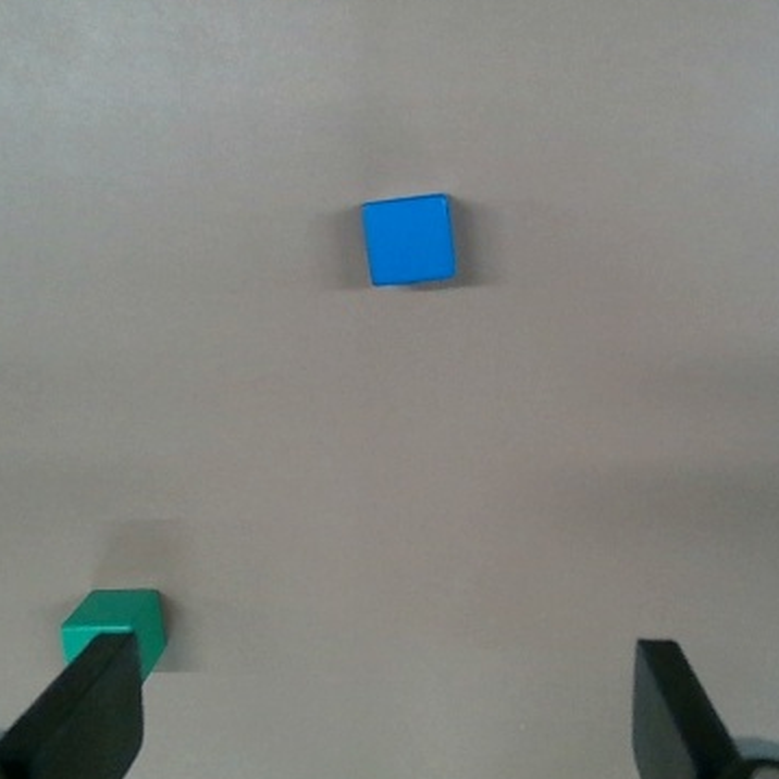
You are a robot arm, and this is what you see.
[request] Would lifting the green cube near x=109, y=610 straight up in the picture leave it on the right side of the image?
[reply] no
[request] Would the left-right distance between the small royal blue matte cube near x=410, y=240 and the green cube near x=109, y=610 start shrinking if the small royal blue matte cube near x=410, y=240 rolled toward the left of the picture?
[reply] yes
